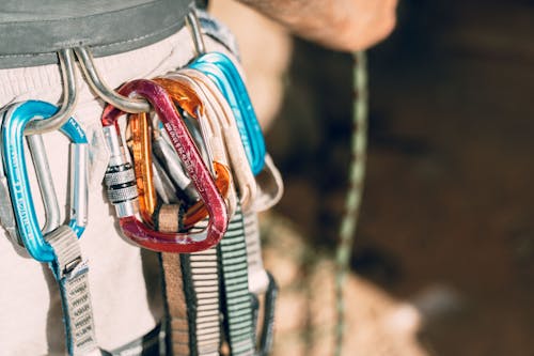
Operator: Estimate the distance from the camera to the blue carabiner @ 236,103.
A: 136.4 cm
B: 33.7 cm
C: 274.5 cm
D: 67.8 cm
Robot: D
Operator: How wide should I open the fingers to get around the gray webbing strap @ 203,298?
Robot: 1.9 cm
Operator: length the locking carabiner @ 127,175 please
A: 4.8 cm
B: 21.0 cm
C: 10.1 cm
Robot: C
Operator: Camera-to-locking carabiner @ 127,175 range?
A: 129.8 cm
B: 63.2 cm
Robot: B
